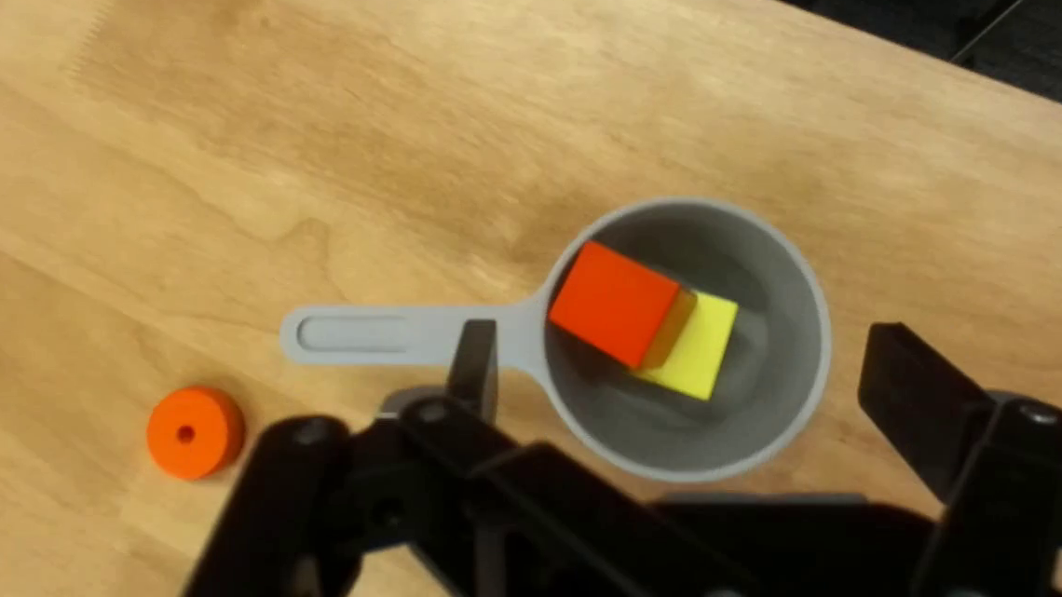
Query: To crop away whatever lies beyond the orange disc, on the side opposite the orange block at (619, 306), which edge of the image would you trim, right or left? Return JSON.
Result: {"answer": "left"}
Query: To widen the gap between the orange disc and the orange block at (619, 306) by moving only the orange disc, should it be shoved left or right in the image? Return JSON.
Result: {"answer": "left"}
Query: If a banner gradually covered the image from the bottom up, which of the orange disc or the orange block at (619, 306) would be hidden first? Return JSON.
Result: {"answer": "the orange disc"}
